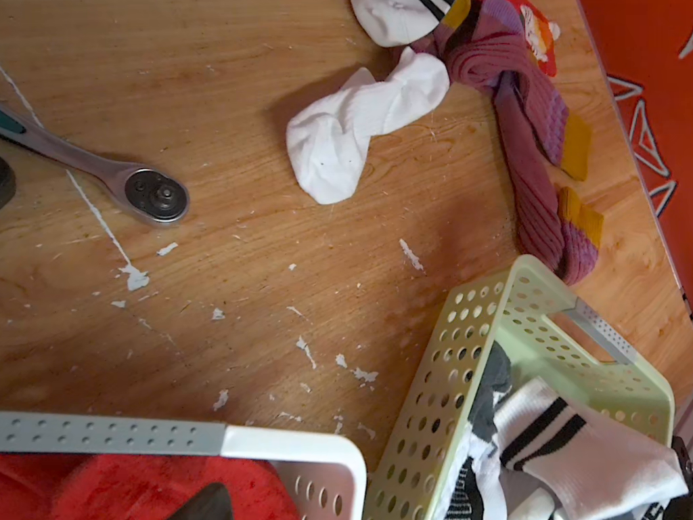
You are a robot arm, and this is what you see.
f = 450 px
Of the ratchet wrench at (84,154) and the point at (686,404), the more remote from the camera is the point at (686,404).
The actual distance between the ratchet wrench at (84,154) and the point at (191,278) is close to 7.6 cm.
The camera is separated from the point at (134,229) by 27.9 cm.
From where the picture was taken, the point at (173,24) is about 30.6 cm away.
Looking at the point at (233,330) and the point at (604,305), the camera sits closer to the point at (233,330).
